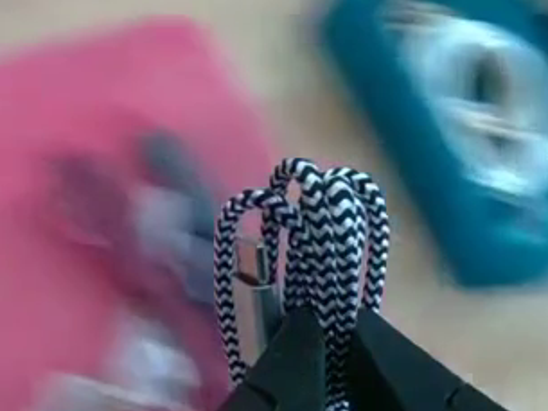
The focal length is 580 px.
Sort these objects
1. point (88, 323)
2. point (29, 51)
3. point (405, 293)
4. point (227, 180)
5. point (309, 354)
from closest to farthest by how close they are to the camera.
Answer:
point (309, 354) → point (88, 323) → point (29, 51) → point (227, 180) → point (405, 293)

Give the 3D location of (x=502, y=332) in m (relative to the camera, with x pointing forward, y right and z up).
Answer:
(0.439, 0.175, -0.098)

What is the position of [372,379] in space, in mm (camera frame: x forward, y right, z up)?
(80, 14, -24)

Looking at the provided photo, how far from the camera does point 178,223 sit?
11.90 inches

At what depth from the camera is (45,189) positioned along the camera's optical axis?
287 mm

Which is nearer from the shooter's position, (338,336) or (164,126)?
(338,336)

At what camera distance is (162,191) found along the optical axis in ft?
1.012

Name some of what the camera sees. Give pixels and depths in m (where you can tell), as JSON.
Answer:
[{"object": "white coiled cable", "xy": [478, 79]}, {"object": "blue tray", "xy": [415, 115], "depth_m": 0.378}, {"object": "black-and-white braided cable", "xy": [308, 261]}]

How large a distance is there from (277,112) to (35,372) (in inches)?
8.77

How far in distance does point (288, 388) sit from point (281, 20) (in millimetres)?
389

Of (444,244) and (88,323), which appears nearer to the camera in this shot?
(88,323)

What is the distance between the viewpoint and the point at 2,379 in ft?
0.811

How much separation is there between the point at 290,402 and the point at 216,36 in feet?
1.146

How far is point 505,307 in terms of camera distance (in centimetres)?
45.3

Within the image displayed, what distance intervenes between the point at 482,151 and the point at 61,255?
30.1cm

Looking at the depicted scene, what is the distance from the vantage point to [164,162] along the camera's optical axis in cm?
32.0

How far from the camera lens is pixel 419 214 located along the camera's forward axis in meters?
0.408

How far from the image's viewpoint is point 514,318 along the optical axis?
0.454m
